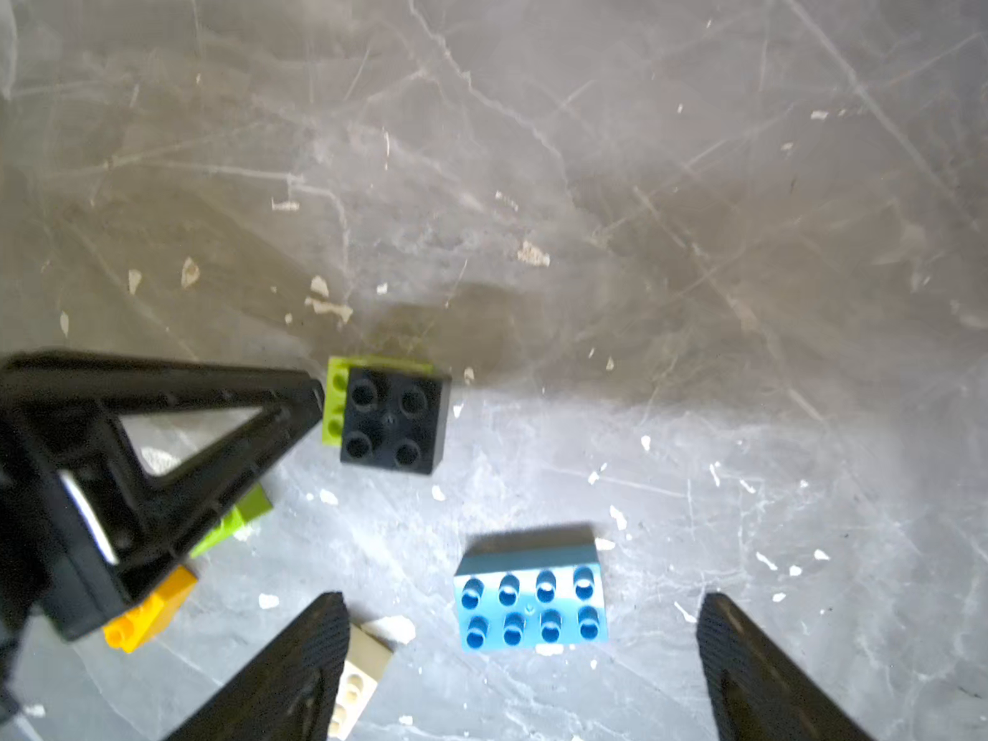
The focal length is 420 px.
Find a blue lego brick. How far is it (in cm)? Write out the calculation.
Position in the image: (528, 596)
Edges: (456, 606), (603, 592)
Apparent size = √((603 − 456)² + (606 − 592)²) = 148 px
Physical size ≈ 6.3 cm
Depth = focal length × physical size ÷ apparent size = 420 × 6.3 ÷ 148 = 17.9 cm
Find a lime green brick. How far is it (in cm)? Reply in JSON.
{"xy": [329, 409], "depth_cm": 16.7}
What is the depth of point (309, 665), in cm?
8.0
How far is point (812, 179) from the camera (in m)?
0.186
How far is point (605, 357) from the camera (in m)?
0.195
